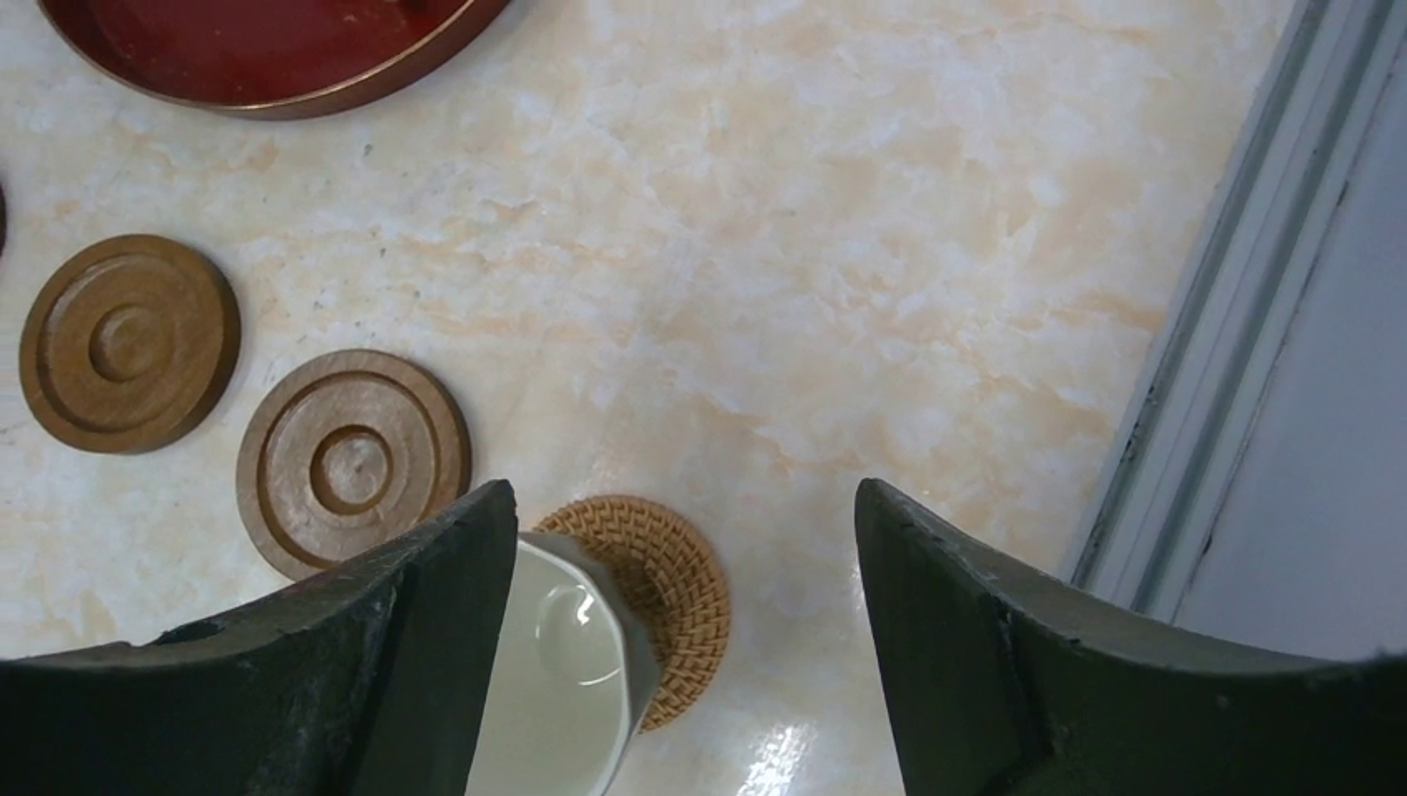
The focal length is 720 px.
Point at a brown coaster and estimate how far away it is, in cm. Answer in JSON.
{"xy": [637, 538], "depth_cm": 31.0}
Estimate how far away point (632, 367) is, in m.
0.326
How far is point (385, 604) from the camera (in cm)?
8.7
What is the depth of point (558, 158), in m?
0.347
